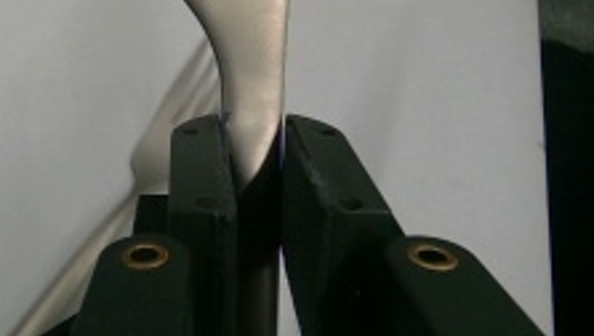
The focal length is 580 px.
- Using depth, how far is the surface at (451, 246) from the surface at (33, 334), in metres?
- 0.119m
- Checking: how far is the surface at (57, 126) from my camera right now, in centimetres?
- That's 18.9cm.
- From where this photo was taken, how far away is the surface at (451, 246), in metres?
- About 0.076m from the camera.
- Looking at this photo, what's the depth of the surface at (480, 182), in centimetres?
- I'd say 21.9cm.
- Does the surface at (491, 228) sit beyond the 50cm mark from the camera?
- No
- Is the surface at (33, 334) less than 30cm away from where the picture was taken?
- Yes
